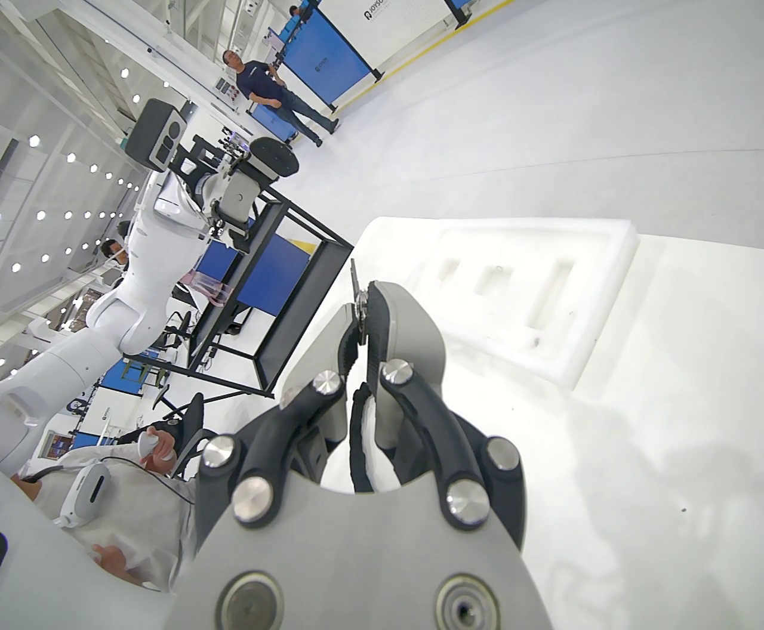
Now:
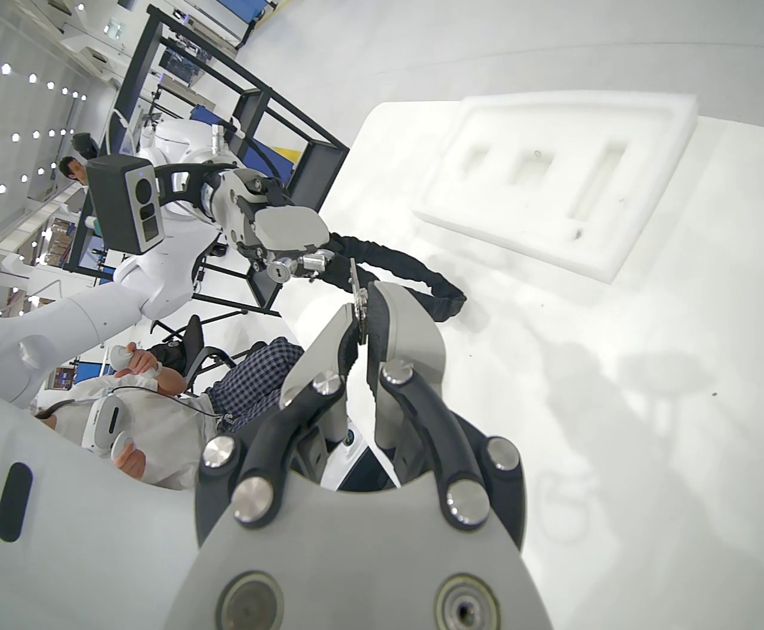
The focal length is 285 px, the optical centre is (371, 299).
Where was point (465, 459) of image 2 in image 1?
on the gripper
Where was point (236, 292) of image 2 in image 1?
[242, 373]
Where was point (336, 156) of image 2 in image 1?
[344, 253]
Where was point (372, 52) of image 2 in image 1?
[383, 168]
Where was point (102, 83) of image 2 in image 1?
hidden
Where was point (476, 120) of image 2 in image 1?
[450, 237]
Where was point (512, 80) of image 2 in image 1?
[500, 191]
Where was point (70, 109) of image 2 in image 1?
[123, 197]
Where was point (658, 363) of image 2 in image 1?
[624, 475]
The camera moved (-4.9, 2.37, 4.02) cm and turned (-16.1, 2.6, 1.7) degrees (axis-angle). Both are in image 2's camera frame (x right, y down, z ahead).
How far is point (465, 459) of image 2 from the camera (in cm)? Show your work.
Same point in image 1: it moves with the camera, so can't triangulate
Depth by eye ≈ 6.4 cm
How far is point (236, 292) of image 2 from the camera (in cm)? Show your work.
Same point in image 1: (242, 373)
Lens distortion: small
Corrected for the turn = (242, 373) rotated by (16.1, -2.6, -1.7) degrees = (232, 296)
Parallax in x = 232 - 236 = -4 px, too small to triangulate
Depth by eye ≈ 250.7 cm
